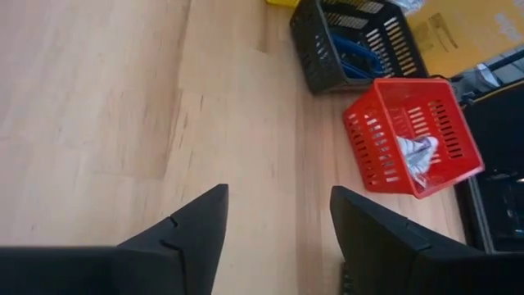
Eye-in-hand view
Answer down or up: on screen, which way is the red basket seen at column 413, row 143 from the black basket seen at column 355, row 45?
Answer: down
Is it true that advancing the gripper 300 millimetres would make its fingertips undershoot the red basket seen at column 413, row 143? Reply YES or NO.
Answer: NO
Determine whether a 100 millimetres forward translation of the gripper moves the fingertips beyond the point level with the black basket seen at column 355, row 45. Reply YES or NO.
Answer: NO
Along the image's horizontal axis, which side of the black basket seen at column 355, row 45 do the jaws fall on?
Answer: left
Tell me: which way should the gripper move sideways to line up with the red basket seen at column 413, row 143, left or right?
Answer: right
